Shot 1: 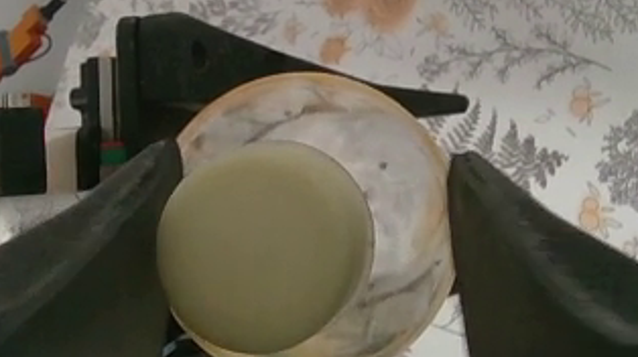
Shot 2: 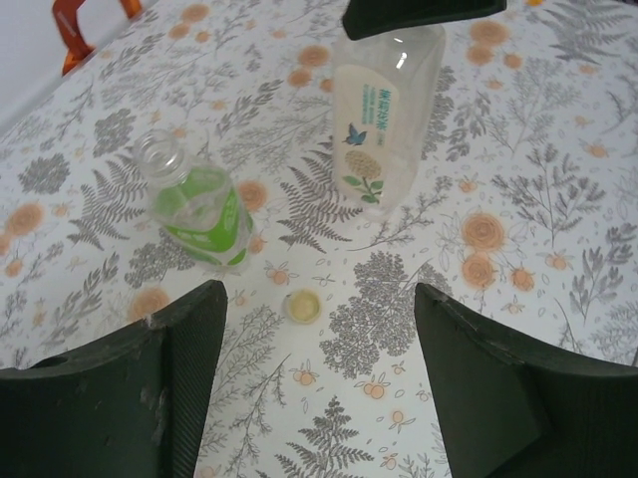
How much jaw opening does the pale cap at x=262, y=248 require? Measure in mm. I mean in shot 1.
Maybe 31 millimetres.
